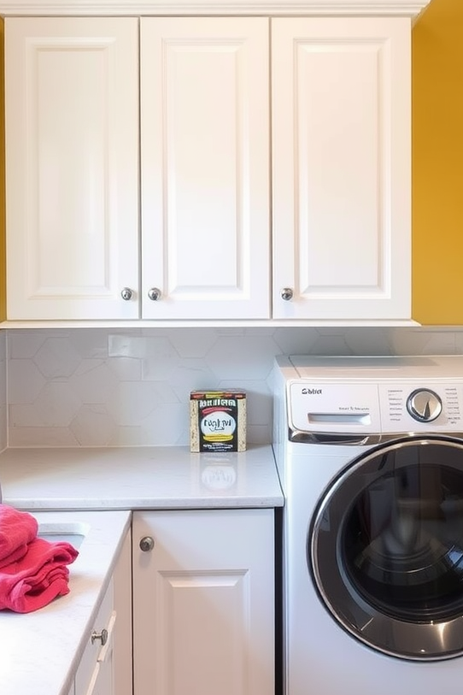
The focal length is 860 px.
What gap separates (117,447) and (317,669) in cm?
100

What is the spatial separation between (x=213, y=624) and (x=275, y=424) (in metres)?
0.67

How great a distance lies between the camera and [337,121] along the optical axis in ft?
7.83

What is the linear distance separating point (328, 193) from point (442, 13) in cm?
82

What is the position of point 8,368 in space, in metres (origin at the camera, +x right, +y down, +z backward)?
(-0.72, 0.06, -2.81)

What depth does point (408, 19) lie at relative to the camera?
236cm

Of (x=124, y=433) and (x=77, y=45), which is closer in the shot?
(x=77, y=45)

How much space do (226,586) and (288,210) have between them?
1.03 m

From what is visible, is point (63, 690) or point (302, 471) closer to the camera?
point (63, 690)

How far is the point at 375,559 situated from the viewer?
2142mm

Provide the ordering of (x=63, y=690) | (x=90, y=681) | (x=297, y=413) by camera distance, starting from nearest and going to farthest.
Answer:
1. (x=63, y=690)
2. (x=90, y=681)
3. (x=297, y=413)

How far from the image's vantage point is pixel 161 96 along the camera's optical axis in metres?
2.39

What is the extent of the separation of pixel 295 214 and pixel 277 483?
0.74m

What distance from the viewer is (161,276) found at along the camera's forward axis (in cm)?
244

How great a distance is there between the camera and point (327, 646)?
2147 mm

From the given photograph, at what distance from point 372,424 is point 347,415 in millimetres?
66

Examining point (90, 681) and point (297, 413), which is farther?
point (297, 413)

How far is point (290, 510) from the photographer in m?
2.13

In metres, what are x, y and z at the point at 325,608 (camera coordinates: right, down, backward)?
(0.23, 0.64, -2.13)

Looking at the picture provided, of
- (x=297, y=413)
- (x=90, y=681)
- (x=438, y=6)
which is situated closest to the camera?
(x=90, y=681)

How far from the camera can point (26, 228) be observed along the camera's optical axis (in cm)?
244

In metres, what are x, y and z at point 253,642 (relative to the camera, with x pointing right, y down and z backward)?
(0.06, 0.76, -2.26)

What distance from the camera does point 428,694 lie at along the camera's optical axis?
2147 mm
